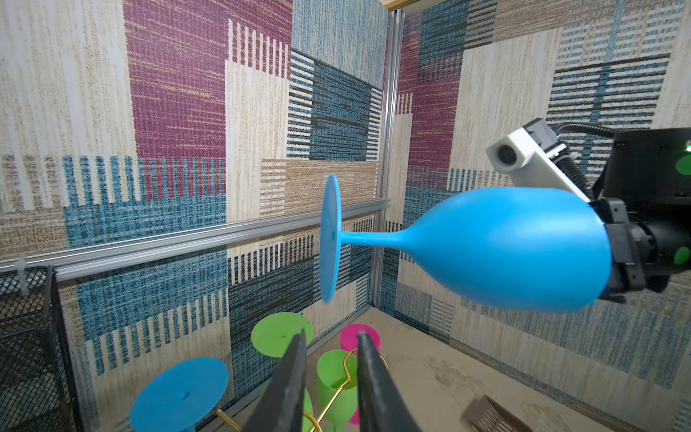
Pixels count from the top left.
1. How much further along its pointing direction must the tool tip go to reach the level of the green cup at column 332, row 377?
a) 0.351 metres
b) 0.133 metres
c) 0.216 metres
c
